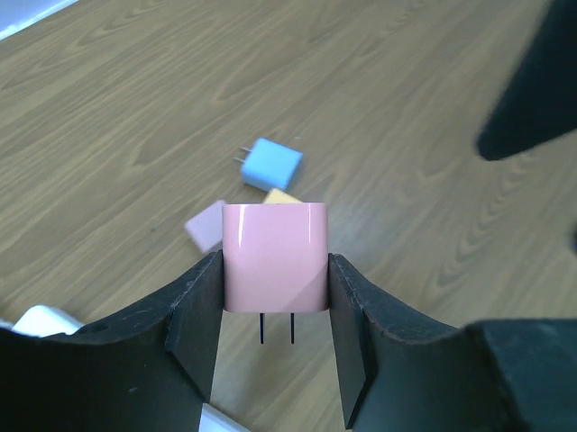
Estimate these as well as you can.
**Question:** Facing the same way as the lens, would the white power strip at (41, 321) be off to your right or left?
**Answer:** Left.

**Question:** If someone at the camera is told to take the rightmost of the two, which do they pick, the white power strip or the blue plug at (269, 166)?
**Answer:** The blue plug.

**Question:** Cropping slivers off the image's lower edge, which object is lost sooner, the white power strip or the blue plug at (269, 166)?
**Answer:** The white power strip.

